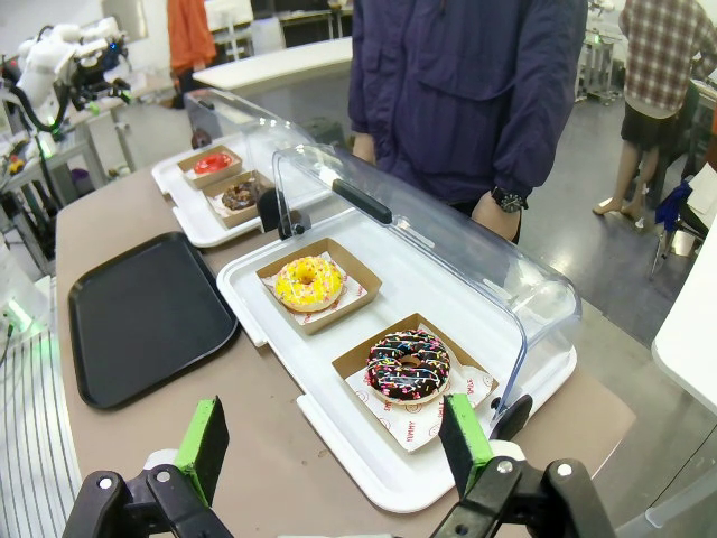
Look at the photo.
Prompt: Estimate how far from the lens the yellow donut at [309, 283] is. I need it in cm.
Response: 56 cm.

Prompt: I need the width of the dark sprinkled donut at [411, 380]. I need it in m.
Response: 0.09 m.

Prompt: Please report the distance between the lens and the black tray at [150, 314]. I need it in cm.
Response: 58 cm.

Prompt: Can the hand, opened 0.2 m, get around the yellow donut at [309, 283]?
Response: Yes.

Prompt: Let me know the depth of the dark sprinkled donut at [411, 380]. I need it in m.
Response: 0.42 m.

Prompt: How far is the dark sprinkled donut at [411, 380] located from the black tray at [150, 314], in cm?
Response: 42 cm.

